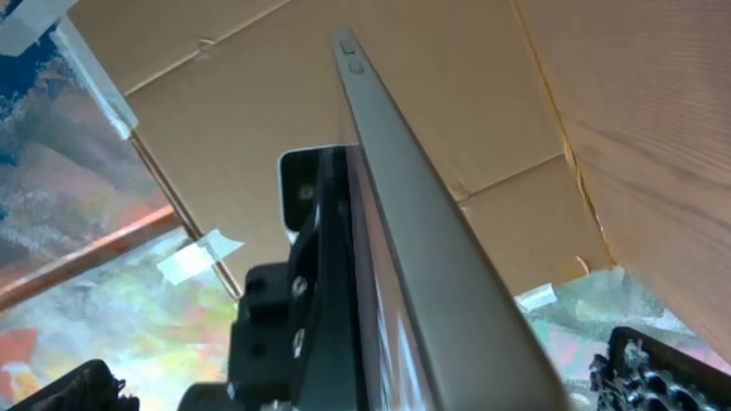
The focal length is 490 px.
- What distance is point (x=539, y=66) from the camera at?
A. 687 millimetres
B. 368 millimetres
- A.
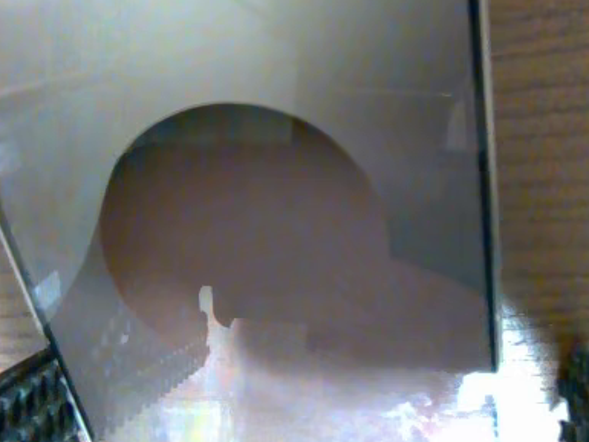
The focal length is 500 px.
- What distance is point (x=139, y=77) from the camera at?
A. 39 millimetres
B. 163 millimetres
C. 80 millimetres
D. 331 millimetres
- C.
